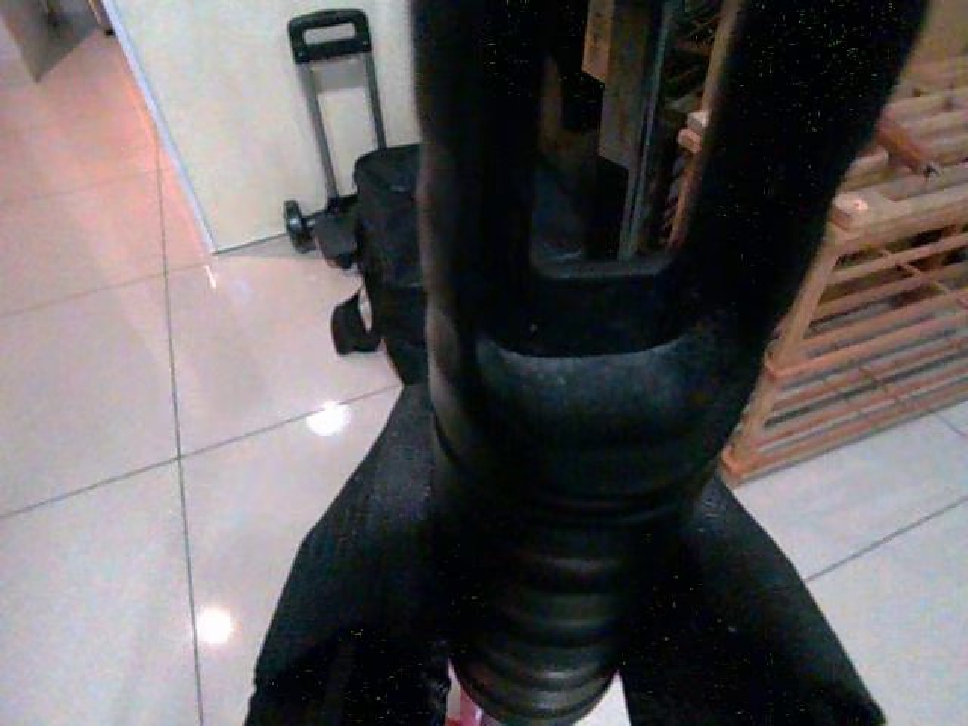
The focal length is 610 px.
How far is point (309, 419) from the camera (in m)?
0.973
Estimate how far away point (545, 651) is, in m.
0.067
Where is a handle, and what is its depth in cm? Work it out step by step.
Pixel: (321, 52)
Endpoints: (290, 42), (368, 26)
Apparent size = sqrt((368 - 290)^2 + (42 - 26)^2) = 80 px
Real size: about 14.2 cm
Depth = focal length * real size / apparent size = 610 * 14.2 / 80 = 108.3 cm
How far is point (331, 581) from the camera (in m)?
0.059
